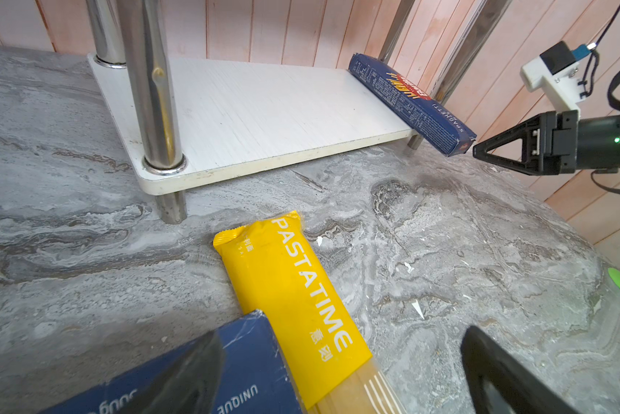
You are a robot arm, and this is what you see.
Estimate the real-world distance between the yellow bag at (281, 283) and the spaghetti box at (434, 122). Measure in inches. 13.2 inches.
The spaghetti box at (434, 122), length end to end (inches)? 10.7 inches.
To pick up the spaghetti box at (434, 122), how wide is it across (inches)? 2.3 inches.
